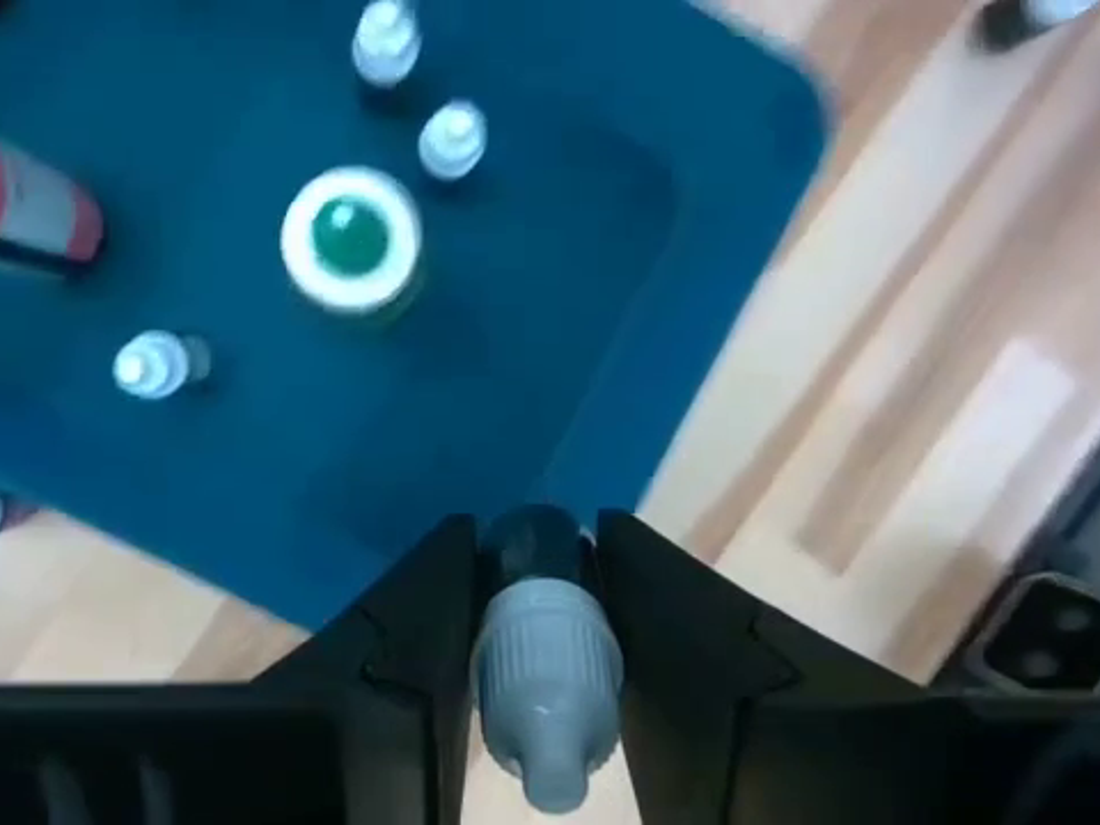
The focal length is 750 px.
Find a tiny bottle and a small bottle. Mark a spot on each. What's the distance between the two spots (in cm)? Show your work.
Tiny bottle: pixel (452, 138), depth ≈ 20.8 cm
Small bottle: pixel (161, 363), depth ≈ 20.2 cm
Gap in the image plane ≈ 10.1 cm
Depth gap = 20.8 - 20.2 = 0.6 cm
Distance = √(gap in the image plane² + depth gap²) = √(10.1² + 0.6²) = 10.1 cm
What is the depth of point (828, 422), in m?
0.27
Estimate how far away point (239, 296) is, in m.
0.24
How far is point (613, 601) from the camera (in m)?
0.09
